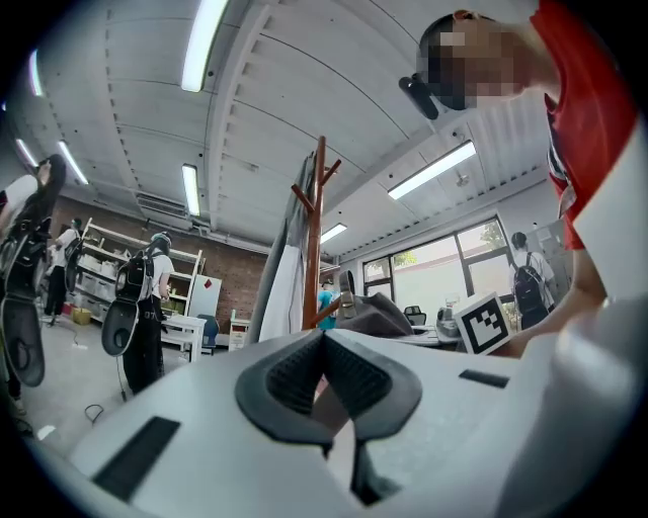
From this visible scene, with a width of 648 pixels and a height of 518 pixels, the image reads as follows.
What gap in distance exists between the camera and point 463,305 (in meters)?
2.304

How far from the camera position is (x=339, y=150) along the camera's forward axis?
5.494 feet

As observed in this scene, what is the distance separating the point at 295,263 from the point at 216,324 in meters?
2.783

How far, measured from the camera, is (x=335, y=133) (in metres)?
1.456

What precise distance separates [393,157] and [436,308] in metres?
3.008

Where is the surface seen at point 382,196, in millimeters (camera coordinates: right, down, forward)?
(999, -1054, 2422)

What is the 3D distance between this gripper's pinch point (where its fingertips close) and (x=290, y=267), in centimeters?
26.2

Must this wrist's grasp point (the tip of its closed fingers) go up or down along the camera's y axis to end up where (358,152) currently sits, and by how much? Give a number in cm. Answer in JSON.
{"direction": "up", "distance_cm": 139.5}

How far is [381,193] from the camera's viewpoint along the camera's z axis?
2.360 m

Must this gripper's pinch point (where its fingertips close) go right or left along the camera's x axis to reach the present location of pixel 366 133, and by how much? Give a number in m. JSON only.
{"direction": "right", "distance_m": 0.474}

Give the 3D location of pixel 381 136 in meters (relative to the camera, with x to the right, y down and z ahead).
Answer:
(0.668, -1.427, 1.440)

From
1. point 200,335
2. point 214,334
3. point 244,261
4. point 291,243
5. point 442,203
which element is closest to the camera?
point 291,243

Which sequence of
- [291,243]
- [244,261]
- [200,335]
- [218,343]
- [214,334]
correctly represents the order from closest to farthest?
[291,243] → [200,335] → [214,334] → [218,343] → [244,261]

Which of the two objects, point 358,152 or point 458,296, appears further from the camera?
point 458,296

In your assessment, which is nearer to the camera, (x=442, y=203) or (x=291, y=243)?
(x=291, y=243)

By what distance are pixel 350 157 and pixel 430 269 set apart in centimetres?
288.8

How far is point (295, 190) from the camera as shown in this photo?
38.6 centimetres

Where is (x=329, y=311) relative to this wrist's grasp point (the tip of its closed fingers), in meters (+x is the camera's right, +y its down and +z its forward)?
(0.004, 0.055, 0.192)

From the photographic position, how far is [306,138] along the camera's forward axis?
5.003ft

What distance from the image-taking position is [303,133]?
4.801ft

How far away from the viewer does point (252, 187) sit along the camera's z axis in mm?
2267

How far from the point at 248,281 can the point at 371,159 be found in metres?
3.693

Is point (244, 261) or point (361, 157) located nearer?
point (361, 157)

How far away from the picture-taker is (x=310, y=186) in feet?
1.606

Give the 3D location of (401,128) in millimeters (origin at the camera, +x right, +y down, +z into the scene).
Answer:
(880, -1469, 1314)

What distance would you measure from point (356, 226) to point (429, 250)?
180.4 centimetres

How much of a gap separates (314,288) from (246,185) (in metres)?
2.577
